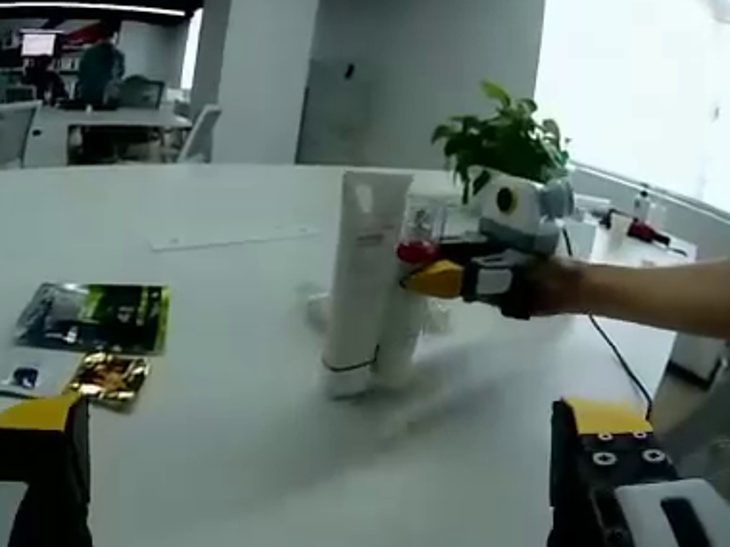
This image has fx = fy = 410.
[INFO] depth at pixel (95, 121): 185 centimeters
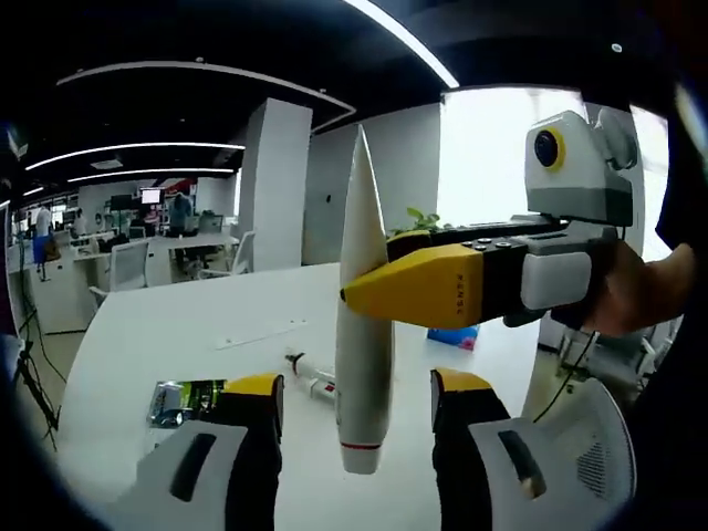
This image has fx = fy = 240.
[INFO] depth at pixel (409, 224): 278 centimeters
